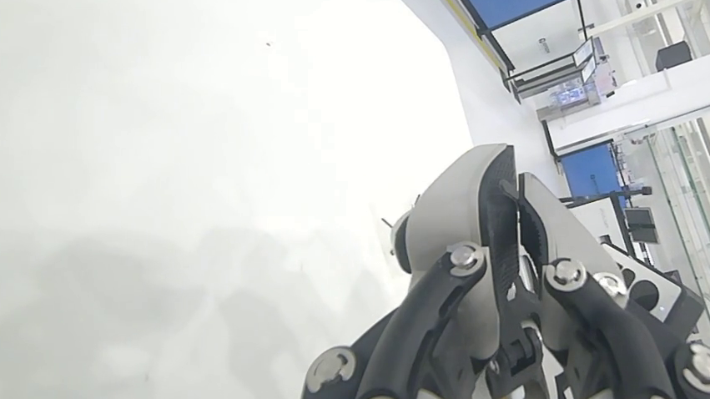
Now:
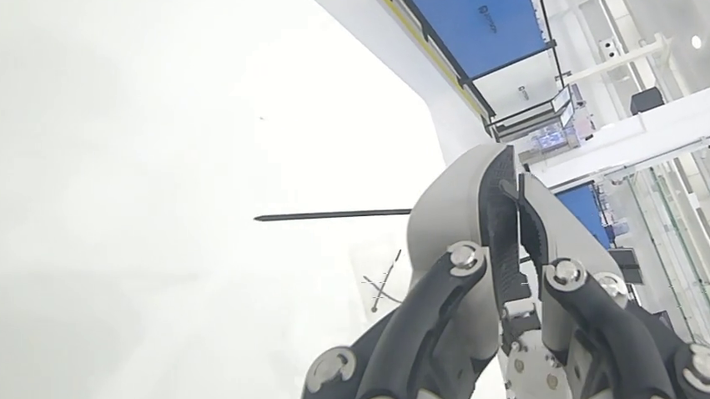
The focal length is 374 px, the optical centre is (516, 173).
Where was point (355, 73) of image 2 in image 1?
[367, 8]
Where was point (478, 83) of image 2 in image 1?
[497, 33]
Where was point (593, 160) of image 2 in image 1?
[613, 118]
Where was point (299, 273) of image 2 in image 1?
[312, 219]
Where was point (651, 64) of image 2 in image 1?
[680, 16]
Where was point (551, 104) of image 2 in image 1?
[573, 58]
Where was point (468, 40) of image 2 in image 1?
out of view
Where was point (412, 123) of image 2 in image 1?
[429, 68]
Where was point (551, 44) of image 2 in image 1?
out of view
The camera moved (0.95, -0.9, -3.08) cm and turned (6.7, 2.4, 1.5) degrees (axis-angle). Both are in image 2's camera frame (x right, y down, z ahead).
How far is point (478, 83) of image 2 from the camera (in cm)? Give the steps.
In image 1: (497, 33)
Lens distortion: small
Corrected for the turn = (497, 33) rotated by (-6.7, -2.4, -1.5) degrees = (479, 81)
Disparity in y = 81 - 83 = -2 px, too small to triangulate
Depth ≈ 332.9 cm
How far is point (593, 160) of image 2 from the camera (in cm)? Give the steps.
In image 1: (613, 118)
Lens distortion: small
Corrected for the turn = (613, 118) rotated by (-6.7, -2.4, -1.5) degrees = (595, 160)
Disparity in x = 595 - 593 = 2 px, too small to triangulate
Depth ≈ 383.7 cm
